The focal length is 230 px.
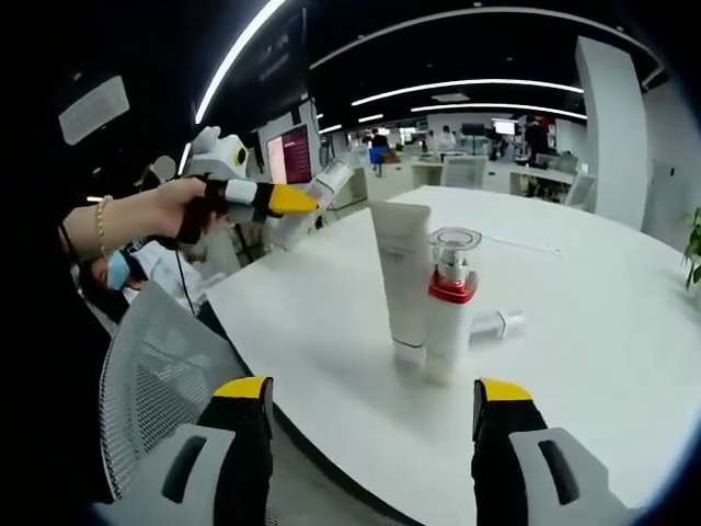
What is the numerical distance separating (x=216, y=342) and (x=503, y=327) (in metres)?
0.440

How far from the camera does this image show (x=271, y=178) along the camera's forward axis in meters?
0.918

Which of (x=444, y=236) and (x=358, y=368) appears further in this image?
(x=358, y=368)

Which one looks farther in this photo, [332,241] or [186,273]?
[186,273]

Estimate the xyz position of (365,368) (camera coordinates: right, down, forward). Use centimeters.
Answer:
(0.1, 12.0, 27.3)

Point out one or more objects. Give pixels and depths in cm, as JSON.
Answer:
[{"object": "standing tube", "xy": [402, 274], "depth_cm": 21.2}]

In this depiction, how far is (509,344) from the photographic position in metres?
0.256

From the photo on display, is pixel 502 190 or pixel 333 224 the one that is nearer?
pixel 333 224

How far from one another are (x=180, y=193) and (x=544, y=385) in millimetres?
481

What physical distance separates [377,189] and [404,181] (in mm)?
447

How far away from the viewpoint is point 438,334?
0.199m

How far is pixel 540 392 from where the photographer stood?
0.182 metres

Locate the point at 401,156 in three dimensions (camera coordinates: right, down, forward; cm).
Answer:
(53.1, -170.2, 302.9)

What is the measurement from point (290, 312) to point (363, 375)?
19.3 cm

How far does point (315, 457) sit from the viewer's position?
184 millimetres

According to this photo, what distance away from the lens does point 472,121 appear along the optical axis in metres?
4.029

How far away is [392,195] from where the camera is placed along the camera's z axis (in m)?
2.807

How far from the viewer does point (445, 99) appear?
4.011m
